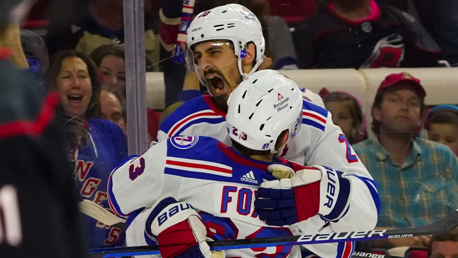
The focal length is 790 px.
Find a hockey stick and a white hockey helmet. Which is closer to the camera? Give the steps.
Hockey stick: at (99, 213), depth ≈ 294.1 cm
White hockey helmet: at (264, 110), depth ≈ 242.0 cm
Comparison: 242.0 < 294.1
Answer: white hockey helmet
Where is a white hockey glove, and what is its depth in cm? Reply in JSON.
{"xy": [302, 195], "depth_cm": 242.1}
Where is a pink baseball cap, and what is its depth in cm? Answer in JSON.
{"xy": [402, 78], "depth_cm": 340.5}
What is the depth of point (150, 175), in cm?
244.3
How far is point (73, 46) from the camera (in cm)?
327.7
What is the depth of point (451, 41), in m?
3.473
